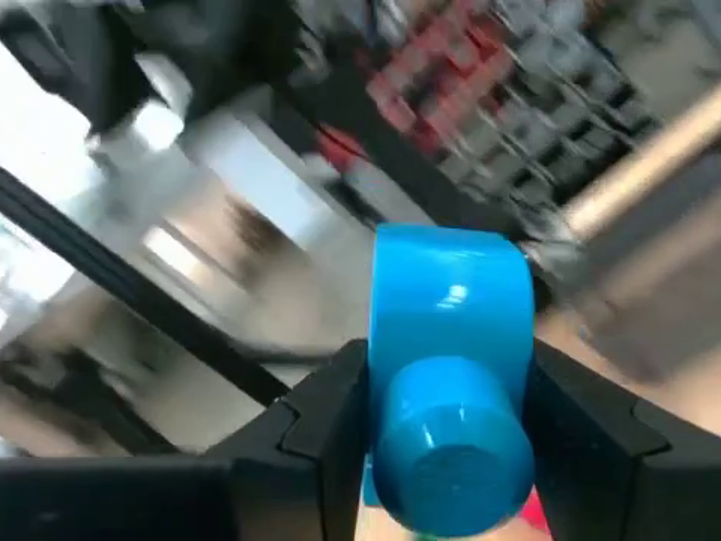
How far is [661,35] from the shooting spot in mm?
3000

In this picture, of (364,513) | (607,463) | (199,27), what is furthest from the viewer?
(364,513)

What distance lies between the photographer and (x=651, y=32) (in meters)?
3.135

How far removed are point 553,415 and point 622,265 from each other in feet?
1.795

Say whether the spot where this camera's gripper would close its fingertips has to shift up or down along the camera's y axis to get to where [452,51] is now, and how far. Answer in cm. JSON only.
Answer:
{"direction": "up", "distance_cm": 91.7}

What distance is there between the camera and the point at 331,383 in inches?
3.15

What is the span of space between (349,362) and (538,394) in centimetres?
3.5

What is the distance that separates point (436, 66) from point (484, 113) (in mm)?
280

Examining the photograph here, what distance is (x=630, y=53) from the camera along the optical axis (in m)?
3.188

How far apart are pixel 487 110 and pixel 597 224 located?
5.080 feet

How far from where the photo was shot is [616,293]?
1.730 ft

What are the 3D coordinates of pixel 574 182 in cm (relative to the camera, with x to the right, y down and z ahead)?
(94.8, -38.8, 208.7)

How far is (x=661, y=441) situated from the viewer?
2.28 inches

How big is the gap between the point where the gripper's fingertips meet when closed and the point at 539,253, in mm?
536

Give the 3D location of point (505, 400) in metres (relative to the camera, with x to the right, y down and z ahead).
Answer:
(0.025, 0.022, 0.081)

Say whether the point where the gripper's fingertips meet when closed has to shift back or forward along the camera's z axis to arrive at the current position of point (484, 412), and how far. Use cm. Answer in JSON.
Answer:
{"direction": "back", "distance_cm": 3.5}

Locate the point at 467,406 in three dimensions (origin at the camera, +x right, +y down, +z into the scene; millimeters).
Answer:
(17, 21, 74)

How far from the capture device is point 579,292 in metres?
0.569

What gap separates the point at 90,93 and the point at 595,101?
2108mm

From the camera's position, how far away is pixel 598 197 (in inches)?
27.02

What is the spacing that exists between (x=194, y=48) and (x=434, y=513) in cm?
23.0

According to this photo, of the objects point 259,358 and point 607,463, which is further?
point 259,358

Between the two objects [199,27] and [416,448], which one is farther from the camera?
[199,27]

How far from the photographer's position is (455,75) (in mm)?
2007

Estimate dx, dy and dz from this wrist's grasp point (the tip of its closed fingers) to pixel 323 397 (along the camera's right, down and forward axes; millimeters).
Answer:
(-23, 0, -33)

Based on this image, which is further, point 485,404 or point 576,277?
point 576,277

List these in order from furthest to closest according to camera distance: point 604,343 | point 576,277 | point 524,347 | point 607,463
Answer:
point 576,277, point 604,343, point 524,347, point 607,463
